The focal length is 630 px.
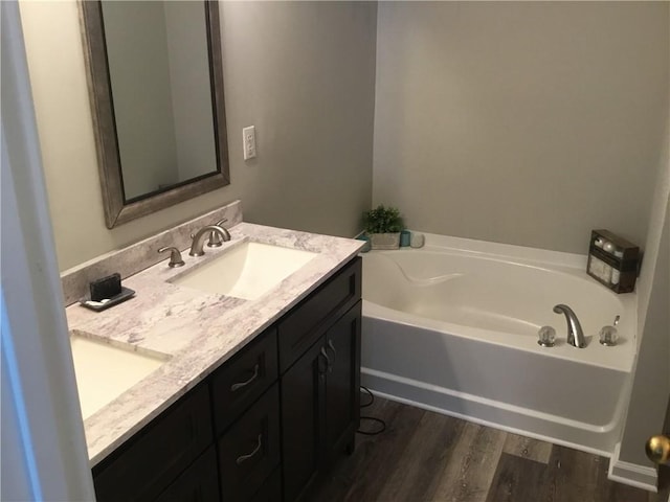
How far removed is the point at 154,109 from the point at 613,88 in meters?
2.00

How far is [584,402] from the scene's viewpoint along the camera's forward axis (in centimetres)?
233

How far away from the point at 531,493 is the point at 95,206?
1.68 m

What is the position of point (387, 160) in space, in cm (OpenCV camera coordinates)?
(28, -48, 333)

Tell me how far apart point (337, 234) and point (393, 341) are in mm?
712

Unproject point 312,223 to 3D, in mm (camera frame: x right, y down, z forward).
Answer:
(-101, -125, 2809)

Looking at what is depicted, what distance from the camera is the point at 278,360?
1605 millimetres

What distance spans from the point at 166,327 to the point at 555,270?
2143 millimetres

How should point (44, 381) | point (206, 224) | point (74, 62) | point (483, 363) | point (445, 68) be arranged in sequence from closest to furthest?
point (44, 381)
point (74, 62)
point (206, 224)
point (483, 363)
point (445, 68)

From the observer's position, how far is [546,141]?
295 centimetres

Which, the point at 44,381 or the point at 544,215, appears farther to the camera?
the point at 544,215

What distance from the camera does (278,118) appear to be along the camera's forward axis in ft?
7.90

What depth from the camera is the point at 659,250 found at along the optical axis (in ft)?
6.40

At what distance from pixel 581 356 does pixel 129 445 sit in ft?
5.77

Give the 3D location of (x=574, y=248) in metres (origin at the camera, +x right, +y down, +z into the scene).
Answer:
(1.17, -0.01, 3.05)

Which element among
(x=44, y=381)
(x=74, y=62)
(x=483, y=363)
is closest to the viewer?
(x=44, y=381)

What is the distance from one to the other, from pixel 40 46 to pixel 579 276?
8.07 feet

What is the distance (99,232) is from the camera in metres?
1.68

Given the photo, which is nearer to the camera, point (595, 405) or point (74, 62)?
point (74, 62)

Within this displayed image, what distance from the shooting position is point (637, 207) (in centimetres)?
287

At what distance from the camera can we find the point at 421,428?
248cm

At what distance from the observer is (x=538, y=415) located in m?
2.41
